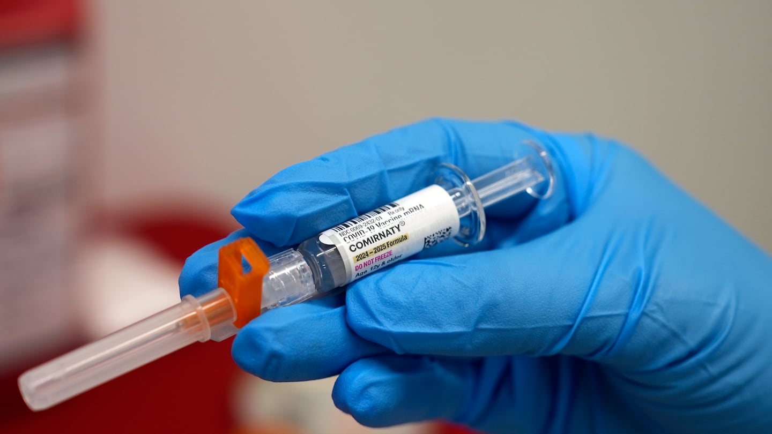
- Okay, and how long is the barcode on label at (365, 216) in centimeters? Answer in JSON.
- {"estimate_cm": 1.5}
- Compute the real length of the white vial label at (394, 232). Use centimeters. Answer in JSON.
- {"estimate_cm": 2.7}
